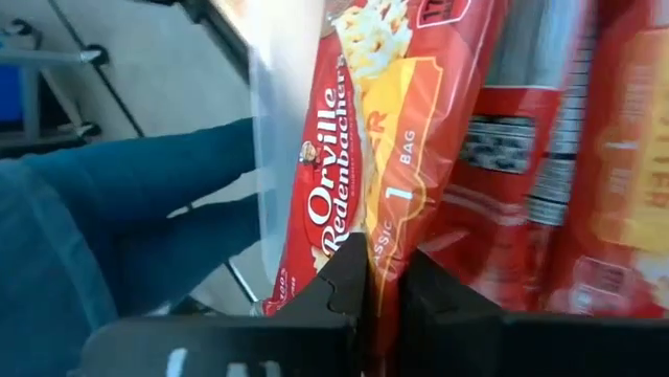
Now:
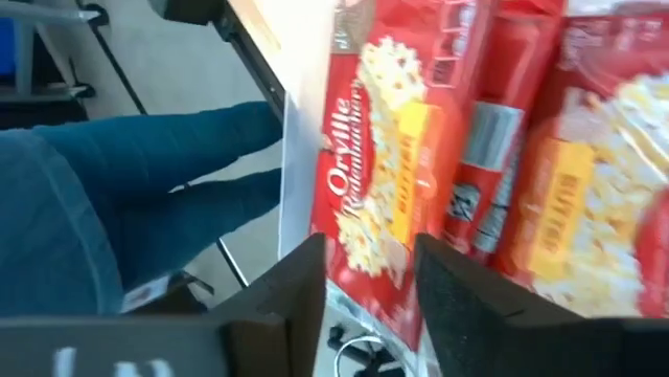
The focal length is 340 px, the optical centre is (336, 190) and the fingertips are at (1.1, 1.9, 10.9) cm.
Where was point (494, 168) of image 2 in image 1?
[552, 86]
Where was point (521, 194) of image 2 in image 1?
[597, 131]
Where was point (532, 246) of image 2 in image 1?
[629, 206]
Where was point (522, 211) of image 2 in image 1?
[603, 155]
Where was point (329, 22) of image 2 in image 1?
out of view
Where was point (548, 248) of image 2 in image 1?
[659, 205]
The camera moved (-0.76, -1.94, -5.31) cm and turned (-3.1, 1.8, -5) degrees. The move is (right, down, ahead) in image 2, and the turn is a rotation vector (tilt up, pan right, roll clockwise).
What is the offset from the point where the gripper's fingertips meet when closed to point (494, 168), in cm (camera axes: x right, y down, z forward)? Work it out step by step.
Same point in image 1: (552, 86)
Lens distortion: small
Without the rotation = (552, 86) rotated by (3.1, -1.8, 5) degrees = (550, 87)
Shift in y = 87 - 168 = -81 px
Pixels from centre = 87 - 190 = -103 px
Depth = (focal length · move down - pixels from centre · move ahead) / shift = (340 · (-1.94) - (-103) · (-5.31)) / (-81) = (-659.6 - 546.93) / (-81) = -1206.53 / (-81) = 14.9 cm
Right of the camera = (x - centre x) · depth / focal length = (494 - 336) · 14.9 / 340 = 6.9 cm
Down from the camera = (y - centre y) · depth / focal length = (168 - 190) · 14.9 / 340 = -1.0 cm
Offset = (right, down, depth) - fingertips = (6.9, -1.0, 14.9) - (1.1, 1.9, 10.9) = (5.8, -2.9, 4.0) cm
Between the fingers? no
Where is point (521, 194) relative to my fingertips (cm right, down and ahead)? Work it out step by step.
Same point in image 1: (597, 131)
Lens distortion: small
Without the rotation = (597, 131) rotated by (3.1, -1.8, 5) degrees = (587, 136)
Shift in x = 587 - 521 = 66 px
Pixels from centre = 587 - 336 = 251 px
Depth = (focal length · move right - pixels from centre · move ahead) / shift = (340 · (-0.76) - 251 · (-5.31)) / 66 = (-258.4 - (-1332.81)) / 66 = 1074.41 / 66 = 16.3 cm
Right of the camera = (x - centre x) · depth / focal length = (521 - 336) · 16.3 / 340 = 8.9 cm
Down from the camera = (y - centre y) · depth / focal length = (194 - 190) · 16.3 / 340 = 0.2 cm
Offset = (right, down, depth) - fingertips = (8.9, 0.2, 16.3) - (1.1, 1.9, 10.9) = (7.8, -1.7, 5.4) cm
Between the fingers? no
